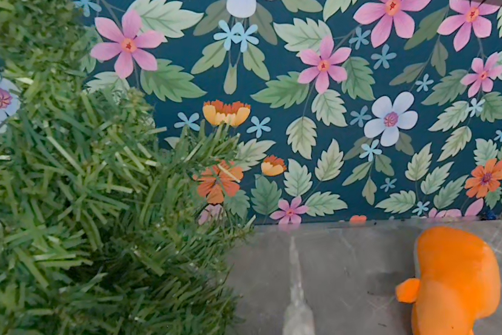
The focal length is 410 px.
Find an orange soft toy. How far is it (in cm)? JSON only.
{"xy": [455, 289], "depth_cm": 52.1}
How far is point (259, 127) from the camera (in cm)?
55.8
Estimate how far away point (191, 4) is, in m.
0.447
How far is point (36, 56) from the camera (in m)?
0.154
